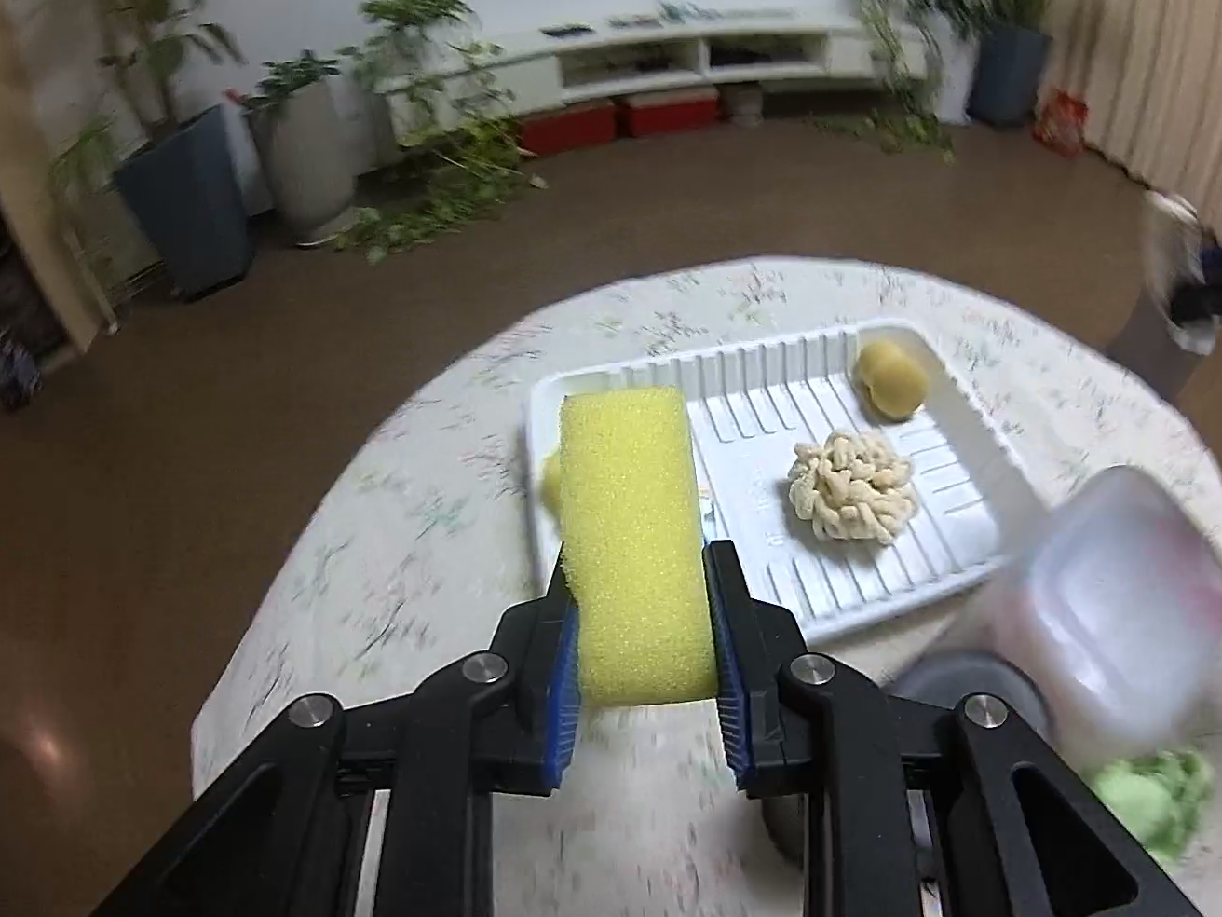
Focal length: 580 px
Prompt: If the robot finishes with the beige noodle-like scrubber at <848, 489> and moves on to the yellow sponge at <632, 526>, is its sideways motion in the image to the left or right?
Response: Left

Prompt: If the photo is trimmed a little at a time from the top, which of the yellow sponge at <632, 526> or the small yellow ball at <891, 376> gets cut off first?
Response: The small yellow ball

Prompt: If this photo were printed on clear film and viewed from the front, would the yellow sponge at <632, 526> be on the right or left of the beige noodle-like scrubber at <848, 489>?
Response: Left

Prompt: Towing the yellow sponge at <632, 526> and the beige noodle-like scrubber at <848, 489> away from the lens together, is the beige noodle-like scrubber at <848, 489> the trailing one?
Response: No

Prompt: Which way should the camera pan to bring the small yellow ball at <891, 376> to the centre of the view, right or left?
Response: Right

Prompt: Would the small yellow ball at <891, 376> need a longer hook than the yellow sponge at <632, 526> to pull it in to the camera?
Response: Yes

